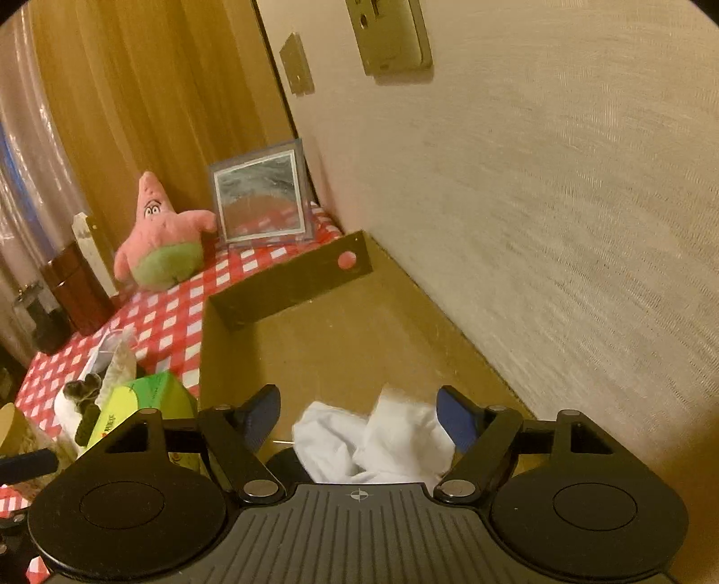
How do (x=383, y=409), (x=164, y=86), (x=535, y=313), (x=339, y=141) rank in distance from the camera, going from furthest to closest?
1. (x=164, y=86)
2. (x=339, y=141)
3. (x=383, y=409)
4. (x=535, y=313)

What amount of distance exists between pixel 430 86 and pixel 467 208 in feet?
0.229

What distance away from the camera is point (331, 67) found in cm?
26.7

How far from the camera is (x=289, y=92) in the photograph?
1.807 feet

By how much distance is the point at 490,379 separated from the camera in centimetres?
21.8

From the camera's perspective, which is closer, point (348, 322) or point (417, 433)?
point (417, 433)

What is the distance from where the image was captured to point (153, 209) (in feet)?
1.885

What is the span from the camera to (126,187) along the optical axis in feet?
1.905

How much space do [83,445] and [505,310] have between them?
0.399 metres

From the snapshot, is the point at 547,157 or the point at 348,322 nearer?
the point at 547,157

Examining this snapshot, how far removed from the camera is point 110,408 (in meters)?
0.252

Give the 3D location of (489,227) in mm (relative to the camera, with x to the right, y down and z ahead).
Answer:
(66, -42, 159)

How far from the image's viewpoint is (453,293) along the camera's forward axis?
0.241 metres

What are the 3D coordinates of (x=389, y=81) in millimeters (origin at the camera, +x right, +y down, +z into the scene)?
(20, -148, 181)

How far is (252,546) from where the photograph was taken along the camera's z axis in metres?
0.045

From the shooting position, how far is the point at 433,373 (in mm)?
302

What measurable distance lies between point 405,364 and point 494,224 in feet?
0.634

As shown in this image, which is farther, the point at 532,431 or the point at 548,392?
the point at 548,392

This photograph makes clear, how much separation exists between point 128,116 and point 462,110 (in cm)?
72.1

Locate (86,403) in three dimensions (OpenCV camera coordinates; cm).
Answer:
(-31.6, 10.8, 28.6)

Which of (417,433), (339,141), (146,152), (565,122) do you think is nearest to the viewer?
(565,122)

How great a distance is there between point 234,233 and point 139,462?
609 millimetres

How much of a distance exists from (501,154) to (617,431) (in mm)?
129
